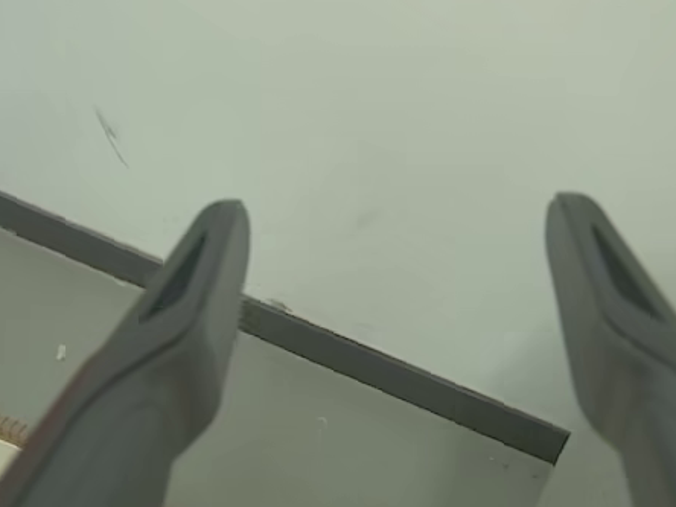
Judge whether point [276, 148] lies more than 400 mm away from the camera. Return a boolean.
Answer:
true
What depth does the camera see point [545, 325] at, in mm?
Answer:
about 583 mm
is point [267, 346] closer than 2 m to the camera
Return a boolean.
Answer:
true
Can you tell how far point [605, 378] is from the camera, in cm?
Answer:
about 8.3 cm
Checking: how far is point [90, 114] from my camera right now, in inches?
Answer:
about 25.9 in
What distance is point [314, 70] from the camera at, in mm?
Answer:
about 542 mm
